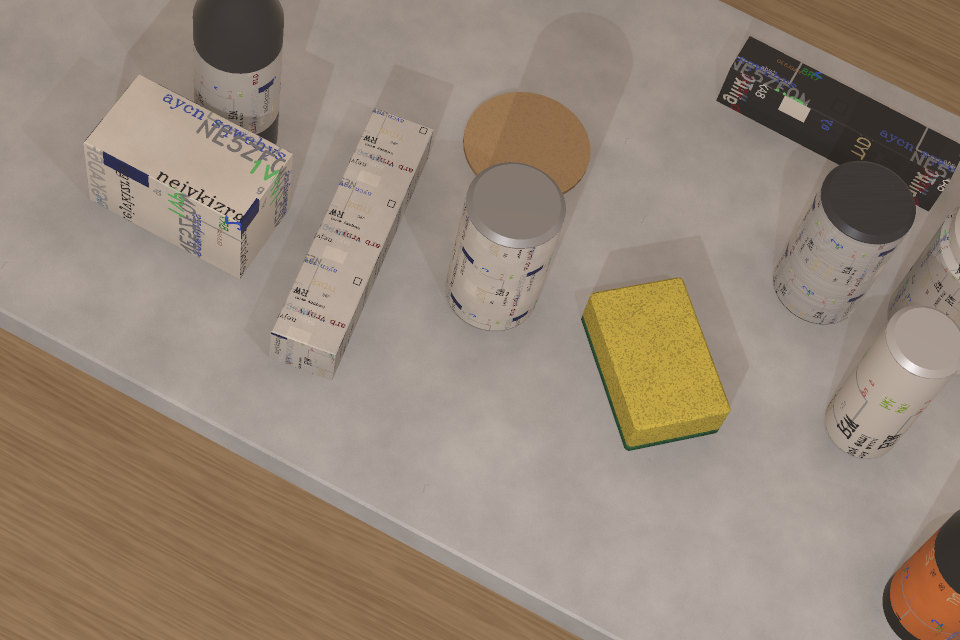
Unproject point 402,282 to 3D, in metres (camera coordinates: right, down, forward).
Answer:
(-0.055, -0.027, 1.210)

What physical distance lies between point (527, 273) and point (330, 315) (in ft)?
0.444

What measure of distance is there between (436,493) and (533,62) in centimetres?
37.0

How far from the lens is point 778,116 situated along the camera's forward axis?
130.2cm

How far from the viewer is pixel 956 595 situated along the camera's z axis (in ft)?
3.450

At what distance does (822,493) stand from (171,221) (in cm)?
48.5

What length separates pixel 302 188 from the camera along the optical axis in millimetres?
1236

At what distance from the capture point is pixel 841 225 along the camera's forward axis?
1137 millimetres

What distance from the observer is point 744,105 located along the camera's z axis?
1.311 metres

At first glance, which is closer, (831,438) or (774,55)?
(831,438)

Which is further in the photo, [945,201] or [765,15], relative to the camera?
[765,15]

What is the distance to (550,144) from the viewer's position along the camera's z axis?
4.196 feet

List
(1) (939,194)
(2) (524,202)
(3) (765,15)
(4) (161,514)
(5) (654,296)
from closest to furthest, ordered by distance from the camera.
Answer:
(2) (524,202) < (5) (654,296) < (1) (939,194) < (4) (161,514) < (3) (765,15)

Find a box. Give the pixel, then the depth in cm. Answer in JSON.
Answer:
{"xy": [188, 175], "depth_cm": 114.2}

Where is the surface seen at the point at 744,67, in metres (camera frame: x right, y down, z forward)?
(0.199, -0.190, 1.287)

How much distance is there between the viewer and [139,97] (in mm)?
1166

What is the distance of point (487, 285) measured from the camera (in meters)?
1.144

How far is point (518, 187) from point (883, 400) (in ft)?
0.906
